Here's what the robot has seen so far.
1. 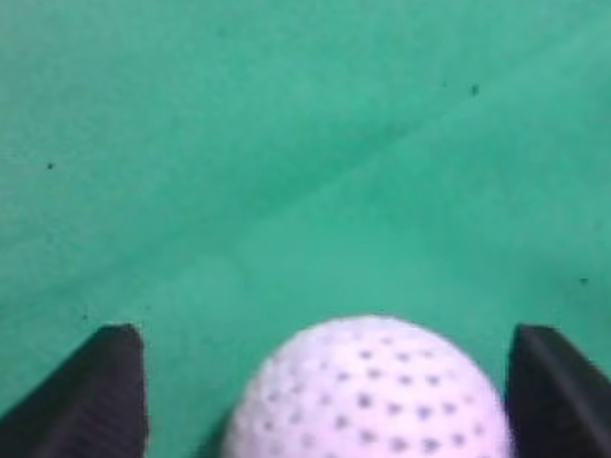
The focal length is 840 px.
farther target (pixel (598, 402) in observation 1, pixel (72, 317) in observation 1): Pixel (72, 317) in observation 1
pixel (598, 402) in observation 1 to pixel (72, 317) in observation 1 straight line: 7.9 centimetres
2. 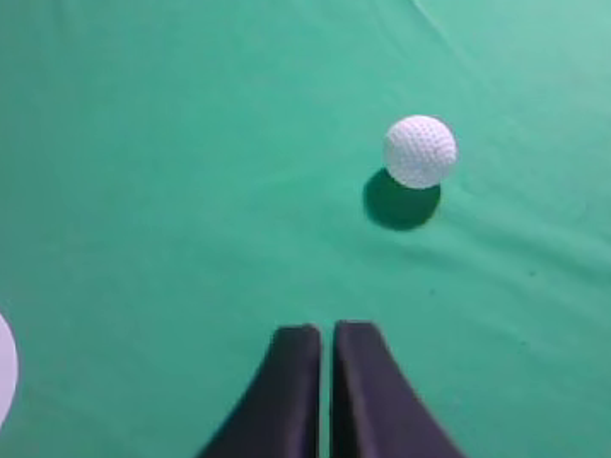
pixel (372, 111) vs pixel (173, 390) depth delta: 10.9 centimetres
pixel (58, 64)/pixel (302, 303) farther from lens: Pixel (58, 64)
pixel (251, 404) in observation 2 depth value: 9.5 centimetres
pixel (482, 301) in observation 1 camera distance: 14.2 centimetres
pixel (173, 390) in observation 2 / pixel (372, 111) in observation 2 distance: 20.7 centimetres
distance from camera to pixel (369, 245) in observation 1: 13.9 centimetres
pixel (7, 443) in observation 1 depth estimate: 8.7 centimetres
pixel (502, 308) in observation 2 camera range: 41.9 centimetres
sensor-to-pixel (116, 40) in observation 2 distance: 53.8 centimetres
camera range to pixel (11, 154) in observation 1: 13.1 centimetres
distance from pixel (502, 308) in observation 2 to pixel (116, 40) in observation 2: 29.7 centimetres
